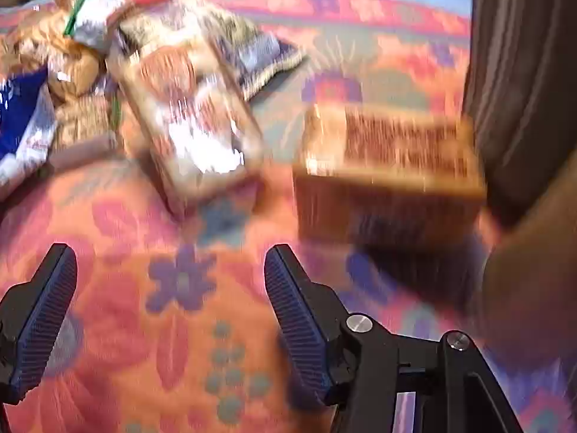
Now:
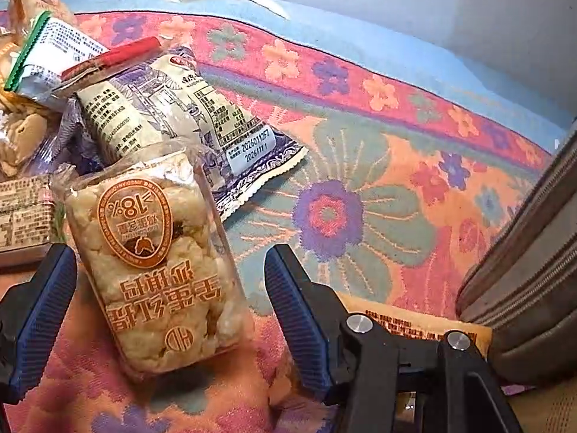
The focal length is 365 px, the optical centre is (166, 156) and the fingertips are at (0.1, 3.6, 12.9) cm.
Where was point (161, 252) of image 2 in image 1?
[190, 93]
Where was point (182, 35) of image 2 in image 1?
out of view
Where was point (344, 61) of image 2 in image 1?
out of view
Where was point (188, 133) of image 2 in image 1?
[206, 37]
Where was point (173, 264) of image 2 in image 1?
[199, 102]
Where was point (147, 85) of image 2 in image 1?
[172, 13]
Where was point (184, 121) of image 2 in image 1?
[202, 32]
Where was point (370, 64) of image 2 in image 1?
out of view
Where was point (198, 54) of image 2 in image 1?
out of view
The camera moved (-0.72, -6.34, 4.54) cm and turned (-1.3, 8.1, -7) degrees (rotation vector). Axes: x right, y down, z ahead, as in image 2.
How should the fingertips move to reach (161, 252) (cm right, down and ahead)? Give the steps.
In image 1: (190, 93)
Lens distortion: small
With the camera's turn undone = (190, 93) rotated by (1.3, -8.1, 7) degrees = (146, 85)
Shift in y = 85 - 252 = -167 px
Pixels from centre = 85 - 156 = -71 px
Depth = (focal length * move down - pixels from centre * move ahead) / shift = (365 * (-6.34) - (-71) * 4.54) / (-167) = (-2314.1 - (-322.34)) / (-167) = -1991.76 / (-167) = 11.9 cm
Right of the camera = (x - centre x) * depth / focal length = (161 - 166) * 11.9 / 365 = -0.2 cm
Down from the camera = (y - centre y) * depth / focal length = (252 - 156) * 11.9 / 365 = 3.1 cm
From the fingertips = (right, down, depth) - fingertips = (-0.2, 3.1, 11.9) - (0.1, 3.6, 12.9) = (-0.3, -0.5, -1.0) cm
Between the fingers? yes
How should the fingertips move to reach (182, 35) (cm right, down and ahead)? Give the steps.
In image 1: out of view, so can't triangulate
Depth ≈ 24.3 cm
Right of the camera ≈ 1.1 cm
Down from the camera ≈ -8.4 cm
From the fingertips = (right, down, depth) - fingertips = (1.1, -8.4, 24.3) - (0.1, 3.6, 12.9) = (1.0, -12.0, 11.4) cm
Between the fingers? no
